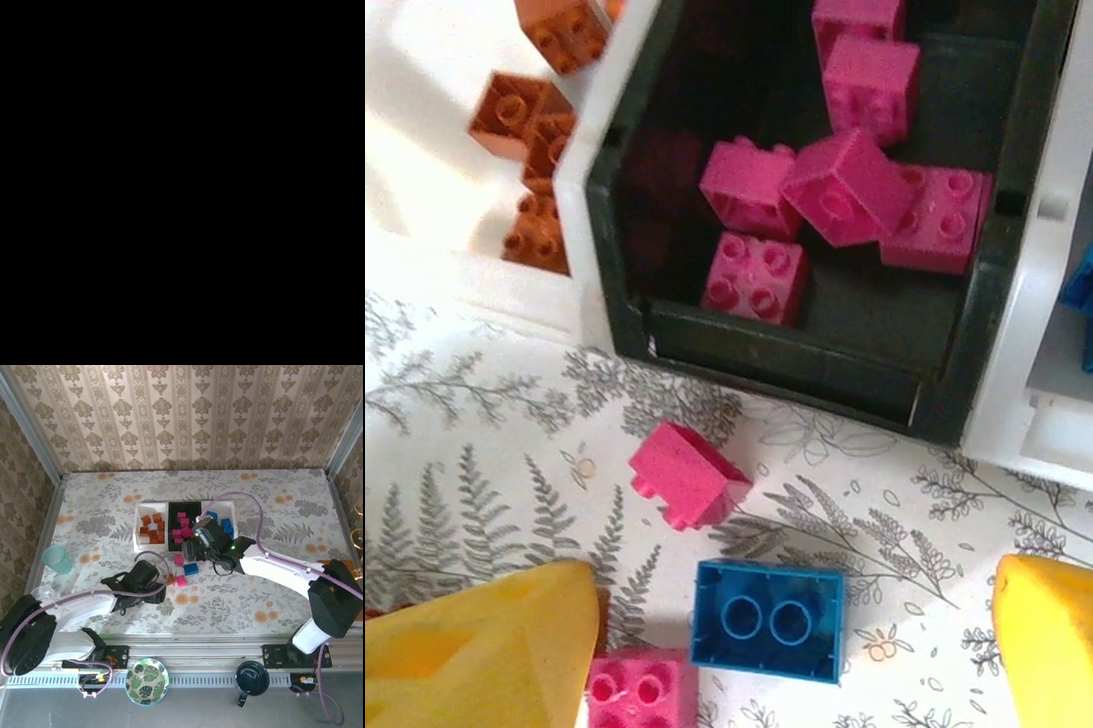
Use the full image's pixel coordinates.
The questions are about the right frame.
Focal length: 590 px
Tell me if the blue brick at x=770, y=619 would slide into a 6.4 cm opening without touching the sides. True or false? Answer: true
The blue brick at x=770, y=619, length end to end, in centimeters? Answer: 4.8 cm
